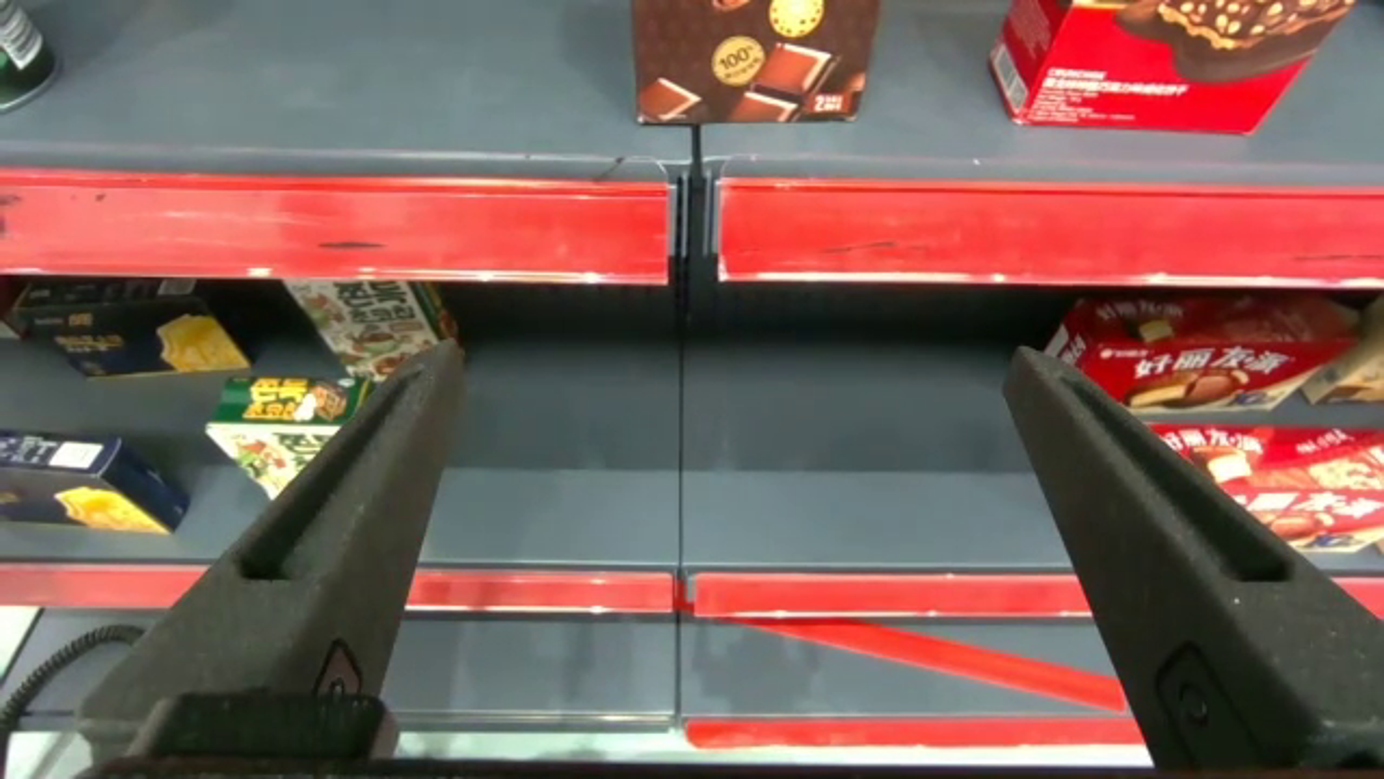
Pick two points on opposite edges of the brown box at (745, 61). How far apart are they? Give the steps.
Real size ≈ 9.1 cm
Edges: (636, 61), (868, 61)
Size in the image = 868 − 636 = 232 px
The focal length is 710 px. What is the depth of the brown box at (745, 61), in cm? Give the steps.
Distance from the camera = focal length × real size ÷ size in the image = 710 × 9.1 ÷ 232 = 27.8 cm
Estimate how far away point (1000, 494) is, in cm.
67.1
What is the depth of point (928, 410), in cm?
72.1
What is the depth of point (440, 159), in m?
0.275
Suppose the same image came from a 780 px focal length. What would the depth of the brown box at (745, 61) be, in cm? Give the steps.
Distance from the camera = focal length × real size ÷ size in the image = 780 × 9.1 ÷ 232 = 30.6 cm
